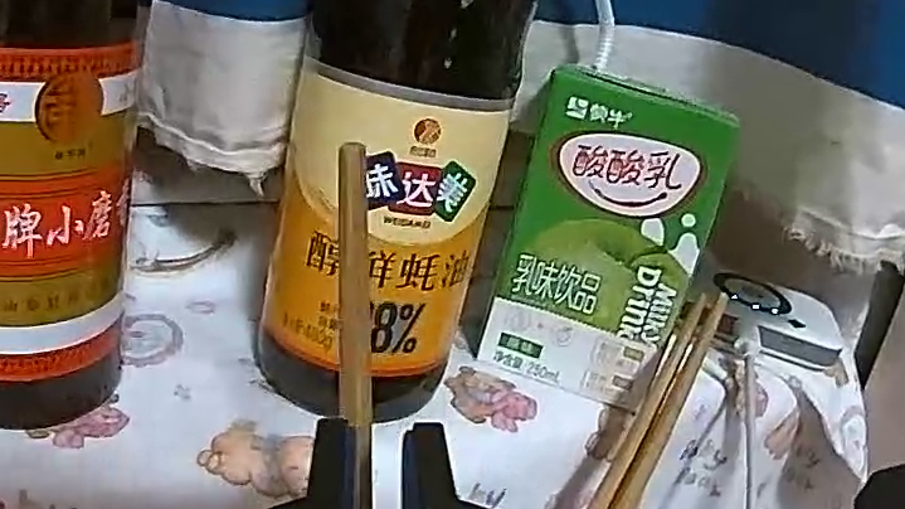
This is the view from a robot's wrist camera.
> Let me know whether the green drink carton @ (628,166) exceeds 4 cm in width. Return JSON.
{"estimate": true}
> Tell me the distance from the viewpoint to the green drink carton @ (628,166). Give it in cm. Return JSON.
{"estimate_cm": 23.9}
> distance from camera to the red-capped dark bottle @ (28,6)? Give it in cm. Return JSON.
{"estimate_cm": 15.3}
